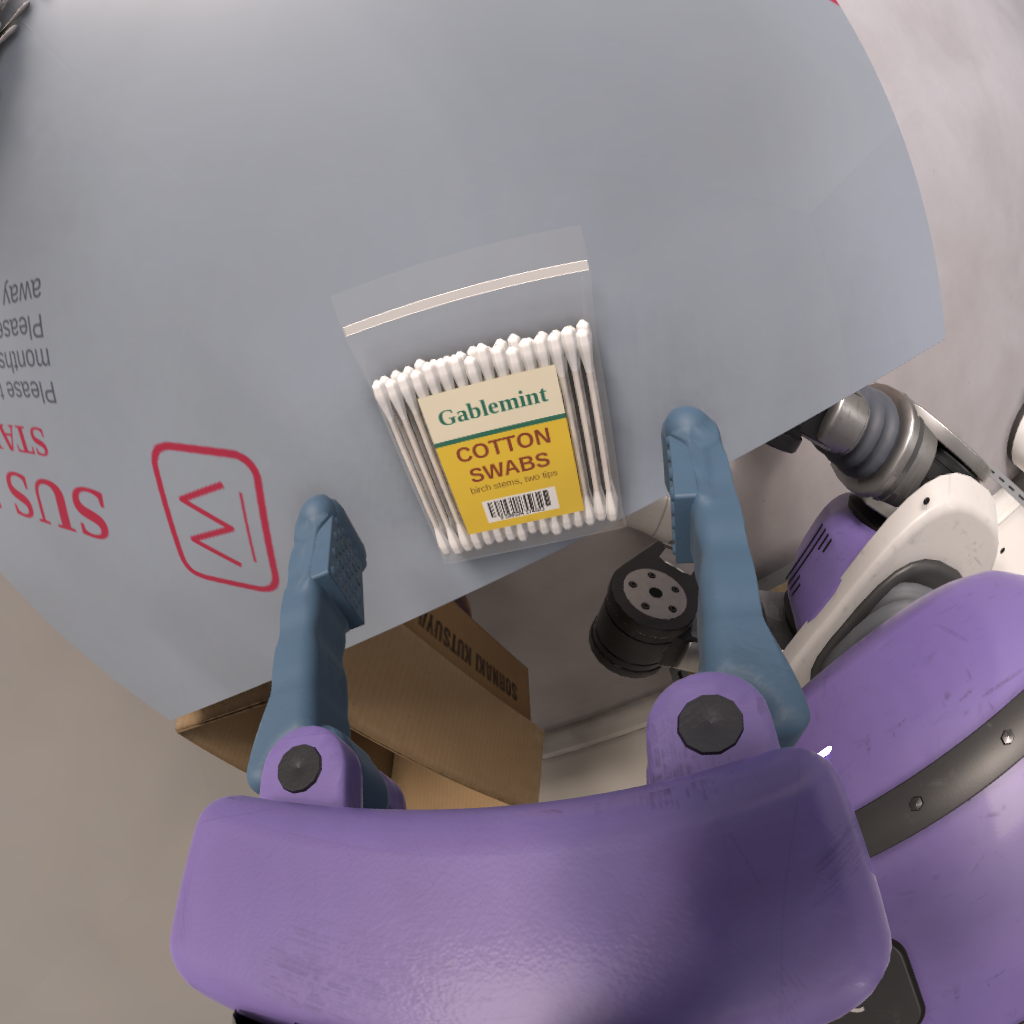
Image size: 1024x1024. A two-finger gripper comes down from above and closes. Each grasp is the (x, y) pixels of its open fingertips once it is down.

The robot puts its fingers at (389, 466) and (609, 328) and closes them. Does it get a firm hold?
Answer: Yes

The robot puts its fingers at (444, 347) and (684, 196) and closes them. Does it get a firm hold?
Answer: No

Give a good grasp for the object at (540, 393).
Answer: [[385, 473], [629, 416]]

